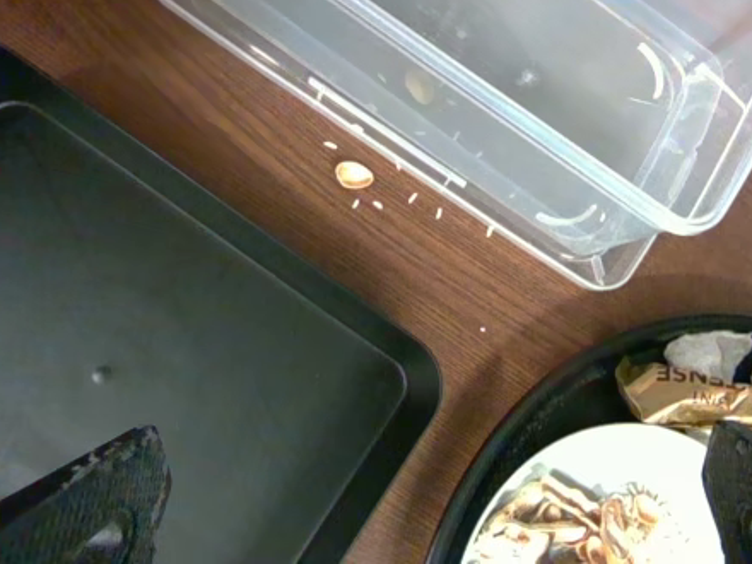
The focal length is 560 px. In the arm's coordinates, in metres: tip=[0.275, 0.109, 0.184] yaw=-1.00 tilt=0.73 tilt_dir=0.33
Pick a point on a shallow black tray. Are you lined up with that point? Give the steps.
Shallow black tray: pixel (573, 402)
Where the gripper would land if lowered straight down: (357, 415)
Gap right in the image ≈ 0.116 m
Gap up in the image ≈ 0.007 m
Image right, in the arm's axes = (cos(yaw), sin(yaw)) = (cos(-1.00), sin(-1.00)) = (0.540, -0.841)
Image up, in the arm's axes = (-sin(yaw), cos(yaw)) = (0.841, 0.540)
Move = gap right × image right + gap up × image up = 0.116 × (0.540, -0.841) + 0.007 × (0.841, 0.540) = (0.069, -0.094) m
Goal = tip + move = (0.275, 0.109) + (0.069, -0.094) = (0.344, 0.015) m
Distance to move = √(0.069² + (-0.094)²) = 0.117 m
Lined up (within 0.02 m)? 0.117 ≥ 0.02, so no
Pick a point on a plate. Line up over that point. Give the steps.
Plate: pixel (616, 458)
Where the gripper would land if lowered straight down: (357, 415)
Gap right in the image ≈ 0.130 m
Gap up in the image ≈ -0.021 m
Image right, in the arm's axes = (cos(yaw), sin(yaw)) = (cos(-1.00), sin(-1.00)) = (0.540, -0.841)
Image up, in the arm's axes = (-sin(yaw), cos(yaw)) = (0.841, 0.540)
Move = gap right × image right + gap up × image up = 0.130 × (0.540, -0.841) + (-0.021) × (0.841, 0.540) = (0.053, -0.121) m
Goal = tip + move = (0.275, 0.109) + (0.053, -0.121) = (0.328, -0.012) m
Distance to move = √(0.053² + (-0.121)²) = 0.132 m
Lined up already (within 0.02 m)? 0.132 ≥ 0.02, so no
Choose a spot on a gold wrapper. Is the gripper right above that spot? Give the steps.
Gold wrapper: pixel (672, 395)
Where the gripper would land if lowered straight down: (357, 415)
Gap right in the image ≈ 0.151 m
Gap up in the image ≈ 0.011 m
Image right, in the arm's axes = (cos(yaw), sin(yaw)) = (cos(-1.00), sin(-1.00)) = (0.540, -0.841)
Image up, in the arm's axes = (-sin(yaw), cos(yaw)) = (0.841, 0.540)
Move = gap right × image right + gap up × image up = 0.151 × (0.540, -0.841) + 0.011 × (0.841, 0.540) = (0.091, -0.121) m
Goal = tip + move = (0.275, 0.109) + (0.091, -0.121) = (0.366, -0.012) m
Distance to move = √(0.091² + (-0.121)²) = 0.151 m
Lined up (within 0.02 m)? 0.151 ≥ 0.02, so no
